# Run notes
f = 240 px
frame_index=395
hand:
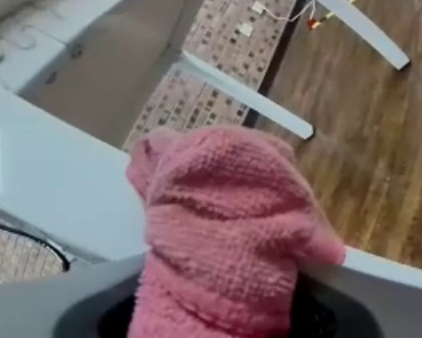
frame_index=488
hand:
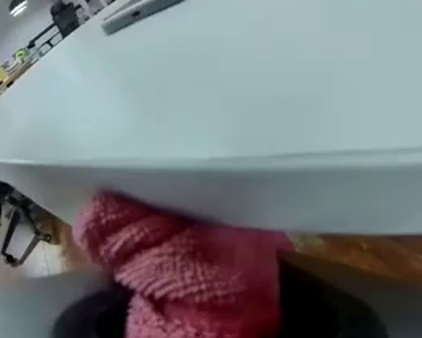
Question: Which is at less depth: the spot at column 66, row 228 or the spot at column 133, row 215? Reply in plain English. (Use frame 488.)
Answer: The spot at column 133, row 215 is closer to the camera.

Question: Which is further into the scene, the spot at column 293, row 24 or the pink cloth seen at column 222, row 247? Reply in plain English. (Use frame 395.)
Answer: Looks like the spot at column 293, row 24.

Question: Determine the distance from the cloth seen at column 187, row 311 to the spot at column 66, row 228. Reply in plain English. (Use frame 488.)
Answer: Looks like 1.54 m.

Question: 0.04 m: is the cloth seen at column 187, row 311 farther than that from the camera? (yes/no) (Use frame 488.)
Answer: yes

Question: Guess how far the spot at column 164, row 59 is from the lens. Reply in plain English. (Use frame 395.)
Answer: It's roughly 0.85 m from the lens.

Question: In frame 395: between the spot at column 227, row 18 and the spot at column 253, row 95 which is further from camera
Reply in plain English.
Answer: I think the spot at column 227, row 18.

